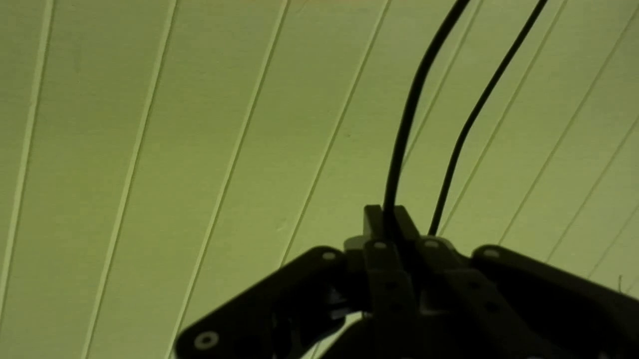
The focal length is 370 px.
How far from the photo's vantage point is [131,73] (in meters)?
0.313

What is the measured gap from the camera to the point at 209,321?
9.0cm

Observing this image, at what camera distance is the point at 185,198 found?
359 mm

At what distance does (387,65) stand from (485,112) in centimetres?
12.1

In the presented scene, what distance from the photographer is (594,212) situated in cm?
45.9

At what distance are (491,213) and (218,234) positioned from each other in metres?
0.311

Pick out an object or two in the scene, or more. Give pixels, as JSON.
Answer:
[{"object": "cable", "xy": [412, 99]}]

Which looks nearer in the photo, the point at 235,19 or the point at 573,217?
the point at 235,19

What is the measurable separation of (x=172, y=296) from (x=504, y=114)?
405 mm

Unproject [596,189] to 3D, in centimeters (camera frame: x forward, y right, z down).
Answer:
(44.6, 33.5, 1.0)

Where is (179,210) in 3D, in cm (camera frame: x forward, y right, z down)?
(36.2, -14.0, 2.8)

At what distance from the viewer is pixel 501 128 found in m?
0.395

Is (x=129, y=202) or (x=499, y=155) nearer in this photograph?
(x=129, y=202)

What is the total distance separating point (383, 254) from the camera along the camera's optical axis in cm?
12.1

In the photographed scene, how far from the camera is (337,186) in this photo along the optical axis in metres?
0.386

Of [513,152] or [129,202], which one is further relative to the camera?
[513,152]

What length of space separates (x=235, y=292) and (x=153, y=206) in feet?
0.427

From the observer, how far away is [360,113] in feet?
1.191
